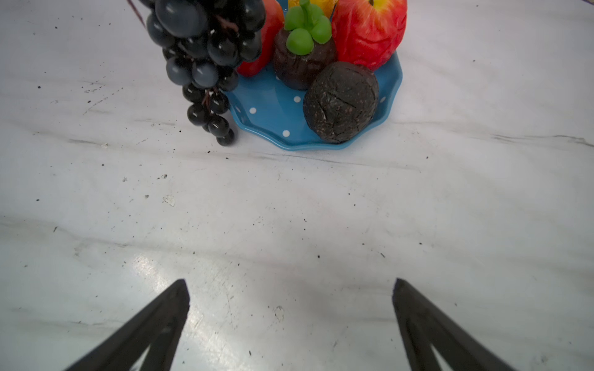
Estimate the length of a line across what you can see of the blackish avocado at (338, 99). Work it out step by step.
Actual size ≈ 5.6 cm
Edge pixels: (312, 82), (370, 121)
Size in pixels = sqrt((370 - 312)^2 + (121 - 82)^2) = 70 px
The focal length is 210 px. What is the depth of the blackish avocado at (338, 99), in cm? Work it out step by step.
Depth = focal length * actual size / size in pixels = 210 * 5.6 / 70 = 16.8 cm
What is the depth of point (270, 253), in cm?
18.4
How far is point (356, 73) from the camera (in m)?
0.162
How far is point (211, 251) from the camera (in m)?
0.184
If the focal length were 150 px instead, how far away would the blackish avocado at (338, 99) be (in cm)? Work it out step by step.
Depth = focal length * actual size / size in pixels = 150 * 5.6 / 70 = 12.0 cm
